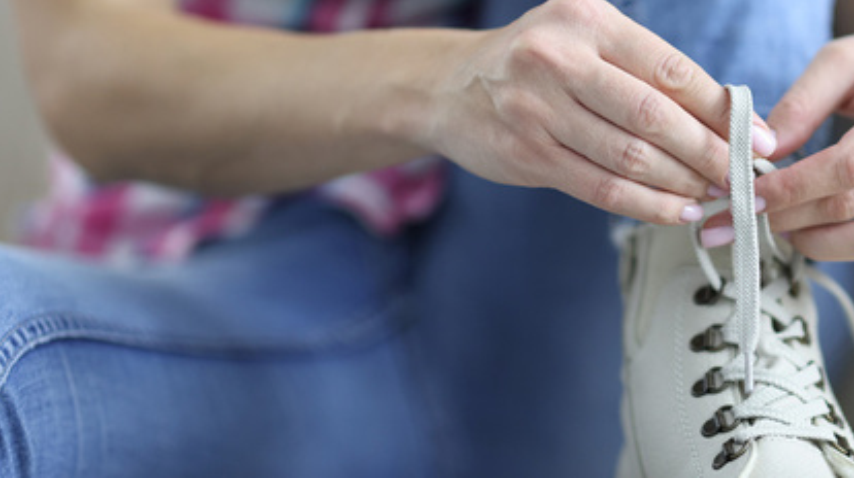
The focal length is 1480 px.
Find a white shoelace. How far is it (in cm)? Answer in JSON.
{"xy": [770, 301], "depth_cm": 61.6}
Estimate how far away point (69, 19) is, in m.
0.720
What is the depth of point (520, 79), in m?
0.544
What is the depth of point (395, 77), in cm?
60.5
